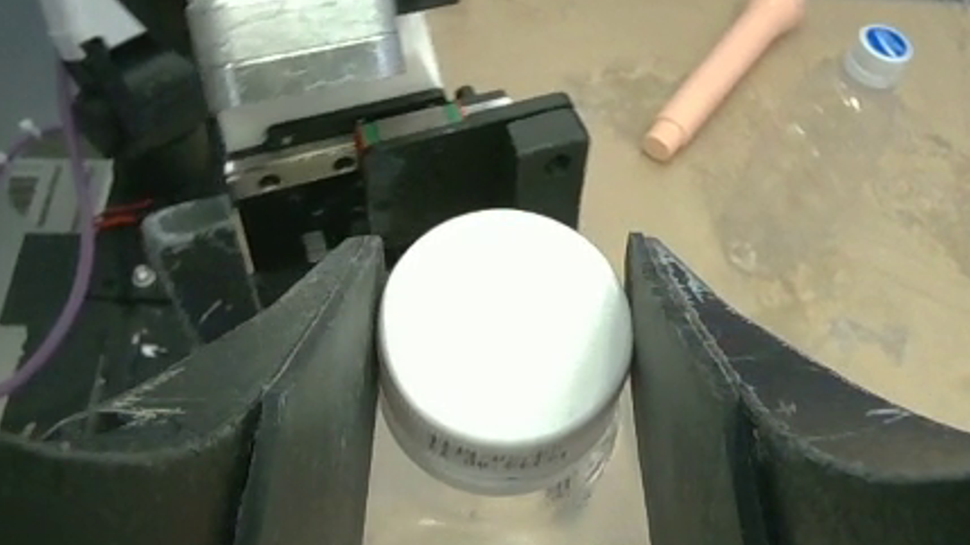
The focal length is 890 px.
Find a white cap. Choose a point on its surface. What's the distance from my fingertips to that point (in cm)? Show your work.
Where the fingertips would meet: at (506, 256), depth ≈ 14.9 cm
White cap: at (505, 326), depth ≈ 13.4 cm
Ahead = object depth - fingertip depth = 13.4 - 14.9 = -1.5 cm
Right of the fingertips ≈ 0.0 cm
Down from the fingertips ≈ 0.9 cm
Total distance = √(ahead² + right² + down²) = √((-1.5)² + 0.0² + 0.9²) = 1.7 cm
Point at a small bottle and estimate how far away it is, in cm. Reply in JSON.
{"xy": [781, 182], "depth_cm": 68.8}
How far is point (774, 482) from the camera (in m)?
0.066
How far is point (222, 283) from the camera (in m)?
0.223
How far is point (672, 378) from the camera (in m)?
0.107
